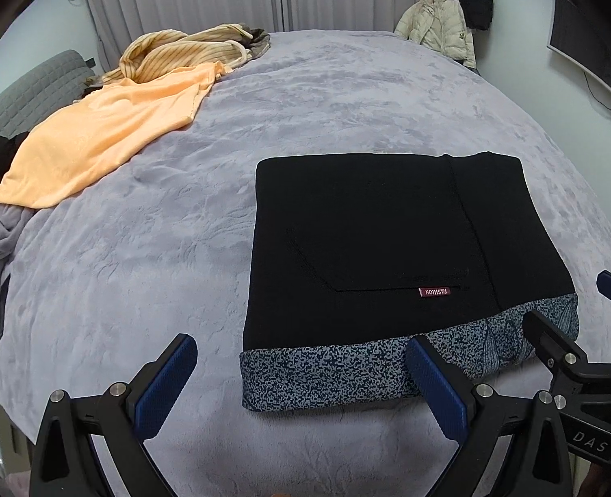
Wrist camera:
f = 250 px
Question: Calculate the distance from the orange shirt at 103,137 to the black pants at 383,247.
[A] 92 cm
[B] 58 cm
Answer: B

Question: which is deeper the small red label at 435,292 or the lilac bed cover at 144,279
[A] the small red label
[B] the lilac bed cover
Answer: B

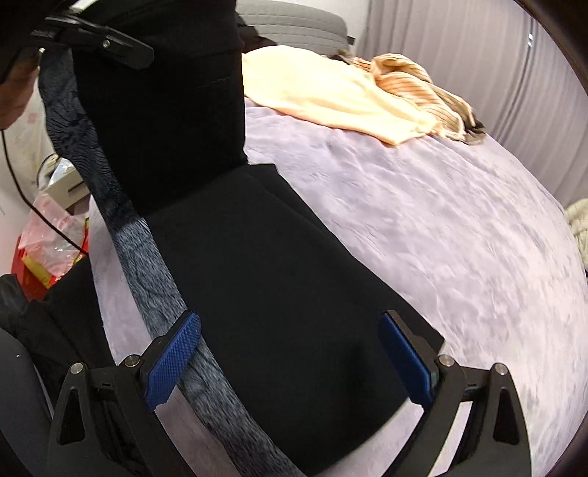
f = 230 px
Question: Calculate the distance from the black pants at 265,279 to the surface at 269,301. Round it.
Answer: 2 cm

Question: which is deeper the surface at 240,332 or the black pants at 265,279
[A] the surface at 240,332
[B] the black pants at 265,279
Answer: B

